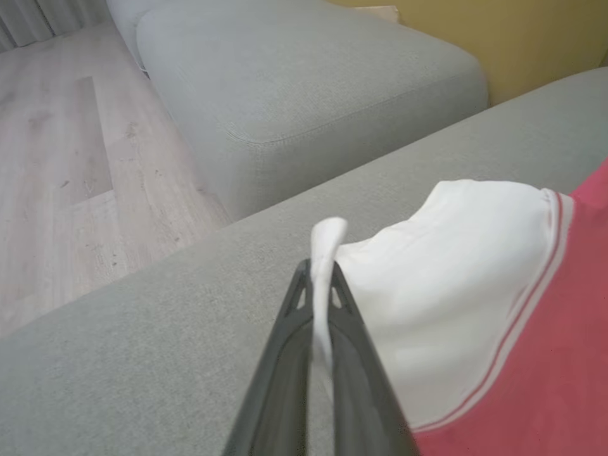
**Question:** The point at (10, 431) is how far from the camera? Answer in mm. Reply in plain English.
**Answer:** Relative to the camera, the point at (10, 431) sits at a depth of 199 millimetres.

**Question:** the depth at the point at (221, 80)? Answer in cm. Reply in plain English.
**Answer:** The camera is separated from the point at (221, 80) by 60.2 centimetres.

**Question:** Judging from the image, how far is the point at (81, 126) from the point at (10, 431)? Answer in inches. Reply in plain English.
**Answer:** The segment joining the point at (81, 126) and the point at (10, 431) has a length of 58.2 inches.

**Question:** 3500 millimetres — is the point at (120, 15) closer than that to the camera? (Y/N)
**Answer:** Y

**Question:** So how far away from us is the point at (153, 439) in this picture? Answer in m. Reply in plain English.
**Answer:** The point at (153, 439) lies at roughly 0.180 metres from the camera.

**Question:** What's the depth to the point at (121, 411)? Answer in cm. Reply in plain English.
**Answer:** The distance between the lens and the point at (121, 411) is 19.5 centimetres.

